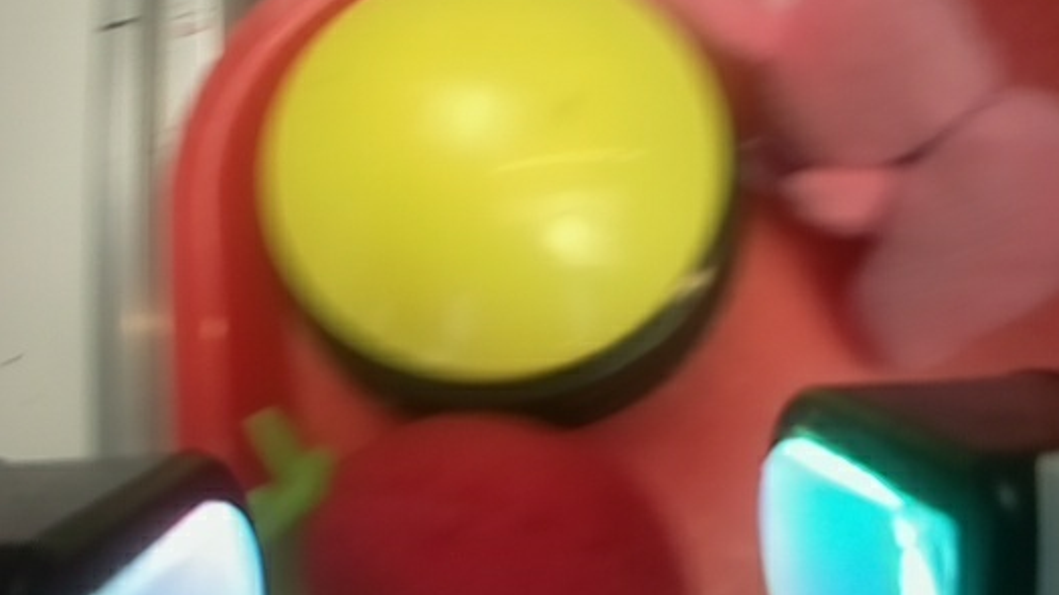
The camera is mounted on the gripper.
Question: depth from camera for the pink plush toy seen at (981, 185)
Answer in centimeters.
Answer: 9.3 cm, roughly.

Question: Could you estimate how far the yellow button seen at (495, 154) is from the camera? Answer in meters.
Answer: I'd estimate 0.095 m.

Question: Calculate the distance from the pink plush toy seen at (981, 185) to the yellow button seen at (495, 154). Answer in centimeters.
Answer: Around 7.0 cm, point to point.

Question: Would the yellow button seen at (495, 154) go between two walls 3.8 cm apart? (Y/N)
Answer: N.

